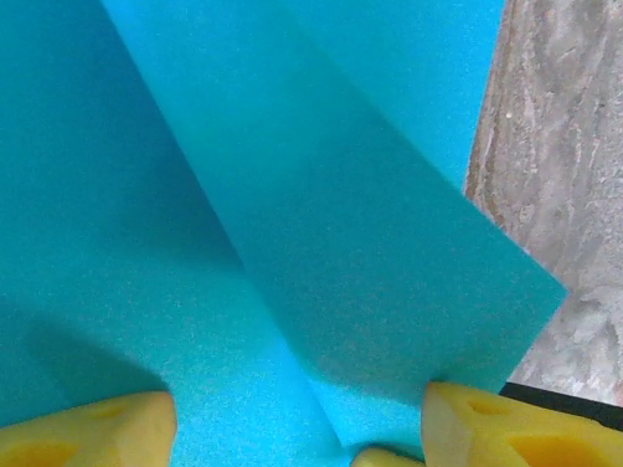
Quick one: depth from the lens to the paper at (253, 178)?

76 millimeters

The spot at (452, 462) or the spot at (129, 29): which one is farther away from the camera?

the spot at (452, 462)

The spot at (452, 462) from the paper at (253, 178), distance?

55 millimeters

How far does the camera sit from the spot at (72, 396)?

77 millimeters

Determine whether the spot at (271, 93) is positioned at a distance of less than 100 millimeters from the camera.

yep

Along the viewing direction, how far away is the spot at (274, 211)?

80 millimeters

